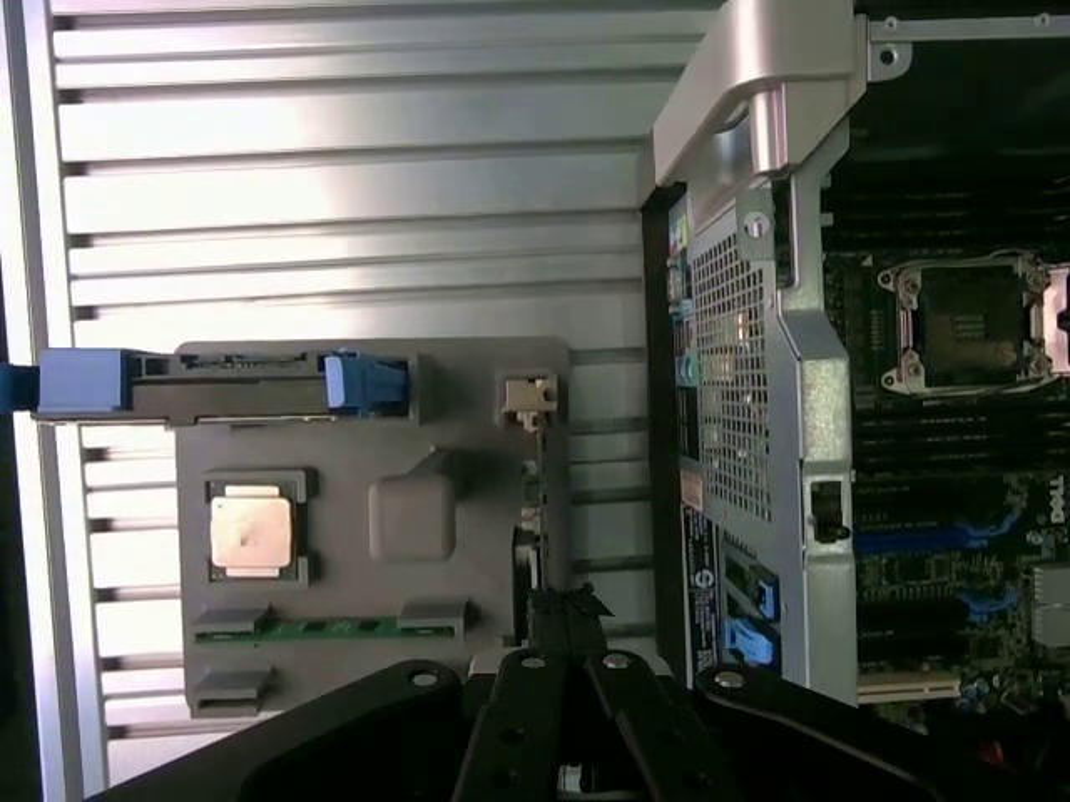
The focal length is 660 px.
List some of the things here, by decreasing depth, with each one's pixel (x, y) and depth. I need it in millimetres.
gray foam tray: [346, 455], 367 mm
beige metal connector part: [251, 535], 350 mm
beige metal connector part: [527, 401], 249 mm
black and blue bracket: [66, 385], 210 mm

